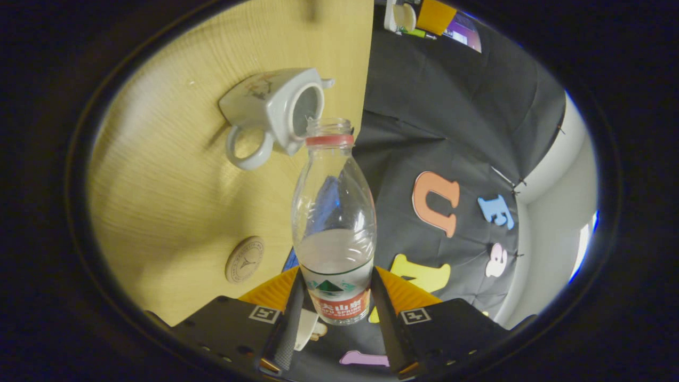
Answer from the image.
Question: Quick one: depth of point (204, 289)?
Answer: 138 mm.

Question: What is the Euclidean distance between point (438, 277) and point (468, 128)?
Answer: 797 mm.

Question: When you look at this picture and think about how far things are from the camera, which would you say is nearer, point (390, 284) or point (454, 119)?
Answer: Point (390, 284).

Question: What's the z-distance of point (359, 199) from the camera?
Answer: 93 mm.

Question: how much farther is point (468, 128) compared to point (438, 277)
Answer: 146 mm.

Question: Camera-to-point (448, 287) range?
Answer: 493 mm.

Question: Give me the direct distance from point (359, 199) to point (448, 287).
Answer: 717 mm.

